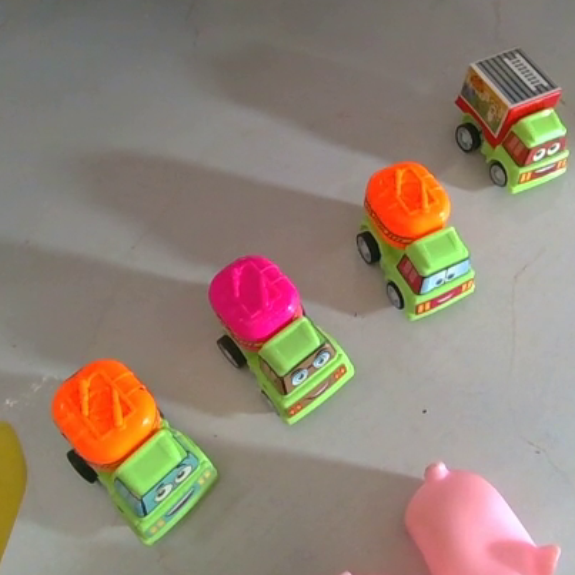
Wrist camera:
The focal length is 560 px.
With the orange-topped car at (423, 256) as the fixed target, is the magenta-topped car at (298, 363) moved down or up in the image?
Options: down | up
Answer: up
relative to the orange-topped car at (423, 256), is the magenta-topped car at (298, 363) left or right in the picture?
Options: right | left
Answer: left
